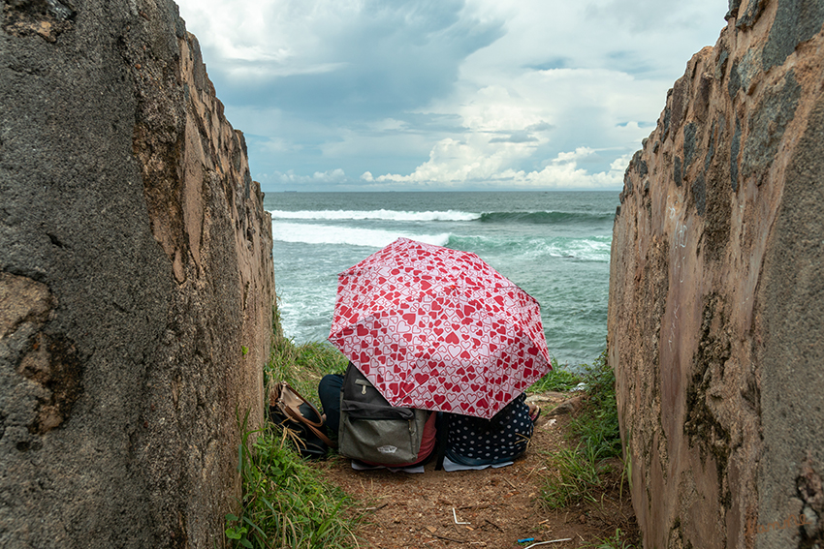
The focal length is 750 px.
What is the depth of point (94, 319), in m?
1.58
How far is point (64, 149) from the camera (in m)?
1.53
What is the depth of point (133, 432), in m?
1.65
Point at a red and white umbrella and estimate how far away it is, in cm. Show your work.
Position in the image: (439, 329)
Opposite edges: (338, 290), (548, 370)
Apparent size = √((548 − 338)² + (370 − 290)²) = 225 px
True size ≈ 93.1 cm
Depth = focal length × true size ÷ apparent size = 750 × 93.1 ÷ 225 = 310.3 cm
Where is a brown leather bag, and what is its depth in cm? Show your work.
Position in the image: (299, 420)
Opposite edges: (273, 386), (325, 454)
Apparent size = √((325 − 273)² + (454 − 386)²) = 86 px
True size ≈ 35.9 cm
Depth = focal length × true size ÷ apparent size = 750 × 35.9 ÷ 86 = 313.1 cm
